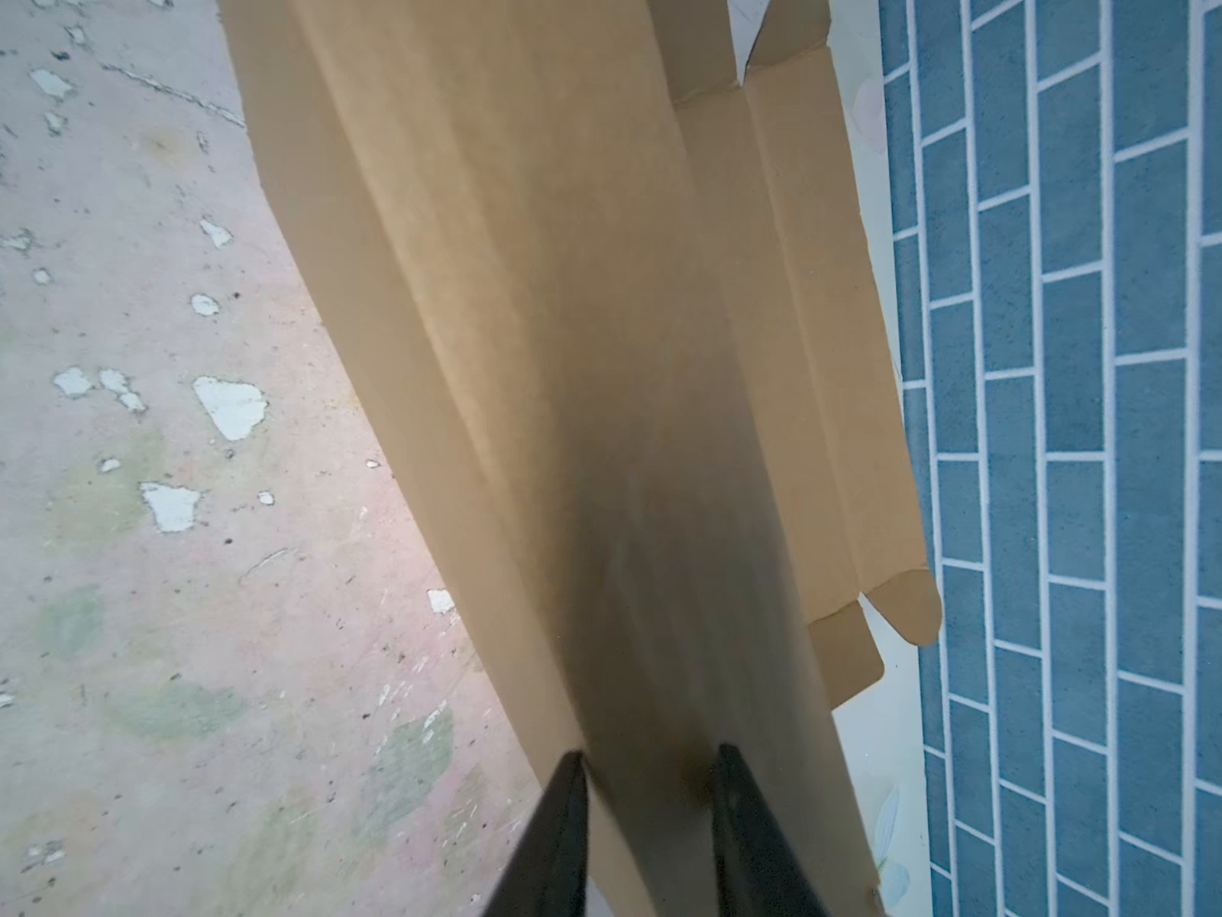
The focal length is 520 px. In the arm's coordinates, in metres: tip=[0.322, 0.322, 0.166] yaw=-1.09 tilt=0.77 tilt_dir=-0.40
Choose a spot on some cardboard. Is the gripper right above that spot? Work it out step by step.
Cardboard: at (473, 163)
Going straight down, the gripper lands at: (636, 776)
Offset right in the image ≈ -0.032 m
Offset up in the image ≈ 0.090 m
Image right, in the arm's axes = (cos(yaw), sin(yaw)) = (cos(-1.09), sin(-1.09)) = (0.462, -0.887)
Image up, in the arm's axes = (-sin(yaw), cos(yaw)) = (0.887, 0.462)
Move = offset right * image right + offset up * image up = -0.032 * (0.462, -0.887) + 0.090 * (0.887, 0.462) = (0.065, 0.070) m
Goal = tip + move = (0.322, 0.322) + (0.065, 0.070) = (0.387, 0.392) m
Length of the move = sqrt(0.065^2 + 0.070^2) = 0.096 m
Lined up (within 0.02 m)? 0.096 >= 0.02, so no
